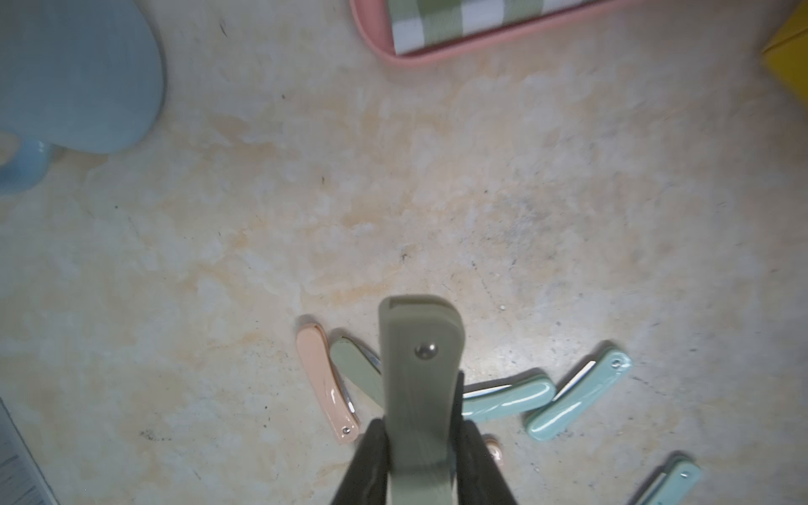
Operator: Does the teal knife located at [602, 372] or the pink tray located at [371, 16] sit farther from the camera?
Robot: the teal knife
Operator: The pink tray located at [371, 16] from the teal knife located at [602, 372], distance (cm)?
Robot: About 28.1 cm apart.
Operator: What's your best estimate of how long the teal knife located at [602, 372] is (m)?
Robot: It's about 0.094 m long.
